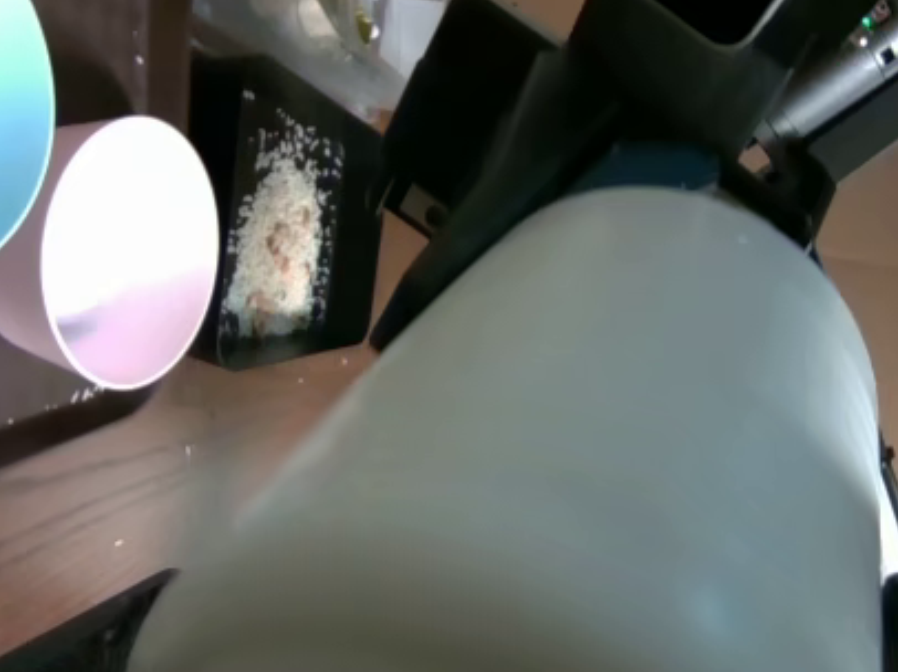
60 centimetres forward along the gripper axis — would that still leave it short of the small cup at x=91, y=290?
no
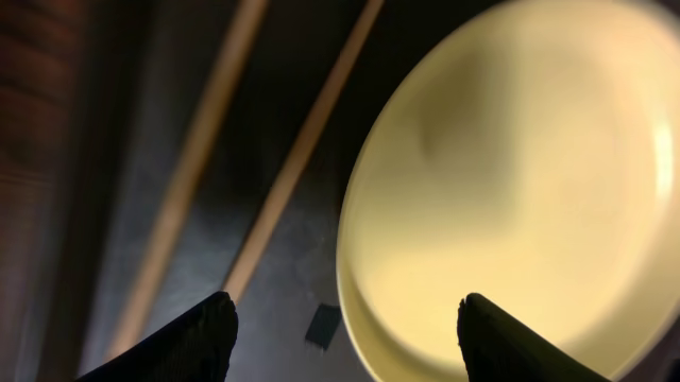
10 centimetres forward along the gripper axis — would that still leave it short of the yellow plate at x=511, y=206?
no
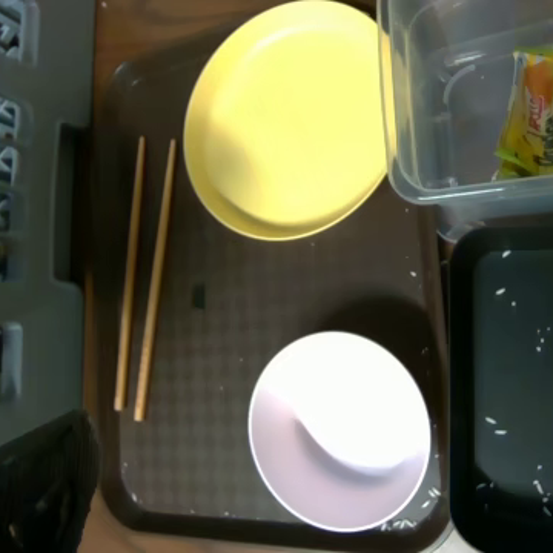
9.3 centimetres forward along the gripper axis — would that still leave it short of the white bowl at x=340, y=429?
yes
